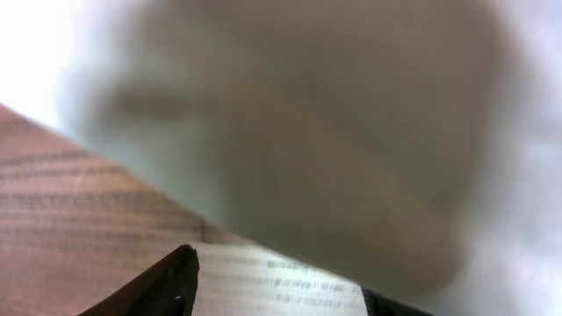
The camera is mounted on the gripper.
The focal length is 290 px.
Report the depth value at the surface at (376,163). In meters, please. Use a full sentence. The camera is separated from the surface at (376,163) by 0.089m.
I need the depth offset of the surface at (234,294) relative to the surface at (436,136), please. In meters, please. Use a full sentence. The offset in depth of the surface at (234,294) relative to the surface at (436,136) is 0.024m.
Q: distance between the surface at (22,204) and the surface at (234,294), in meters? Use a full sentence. Taking depth into account, the surface at (22,204) and the surface at (234,294) are 0.092m apart.
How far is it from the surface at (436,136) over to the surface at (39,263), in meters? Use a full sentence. As the crow flies, the surface at (436,136) to the surface at (39,263) is 0.163m.
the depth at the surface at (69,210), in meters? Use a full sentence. In camera coordinates, the surface at (69,210) has a depth of 0.110m.
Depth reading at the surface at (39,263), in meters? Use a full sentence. The distance between the camera and the surface at (39,263) comes out to 0.121m.
